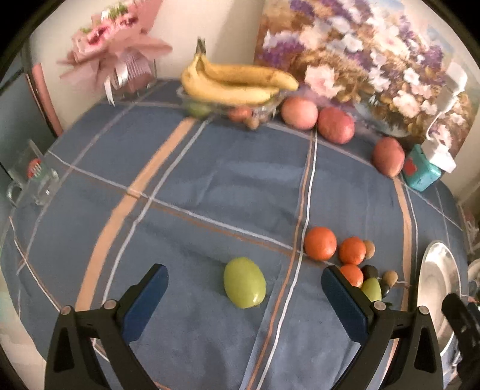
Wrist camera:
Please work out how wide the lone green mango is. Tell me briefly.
The lone green mango: about 3.8 cm.
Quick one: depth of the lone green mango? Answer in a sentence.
I'd say 15.0 cm.
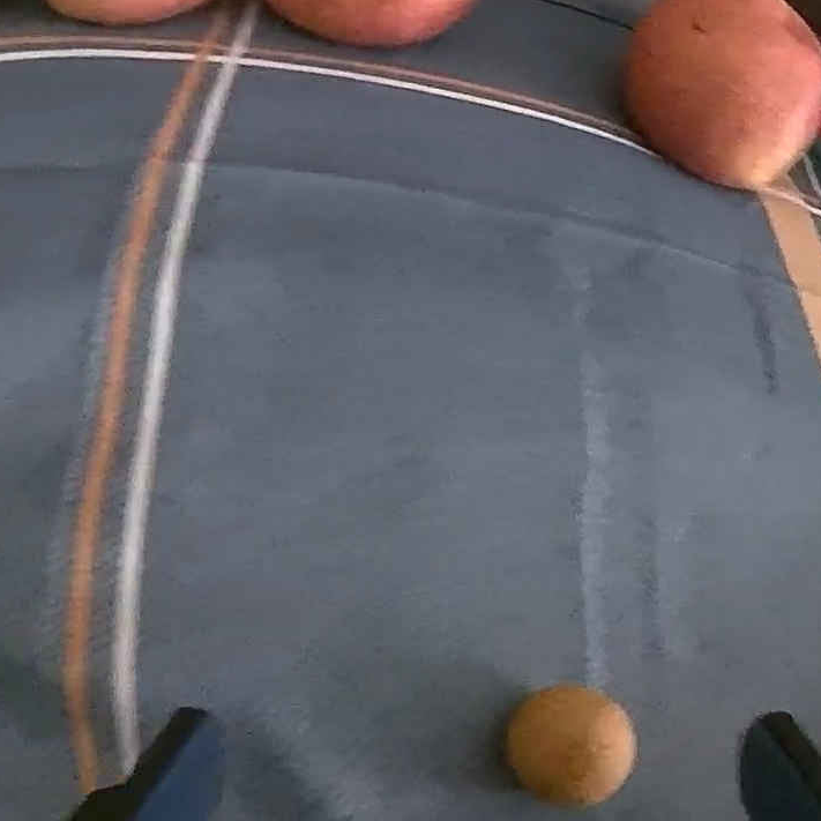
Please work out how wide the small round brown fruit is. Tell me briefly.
The small round brown fruit: about 2.6 cm.
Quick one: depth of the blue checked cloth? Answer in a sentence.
I'd say 15.3 cm.
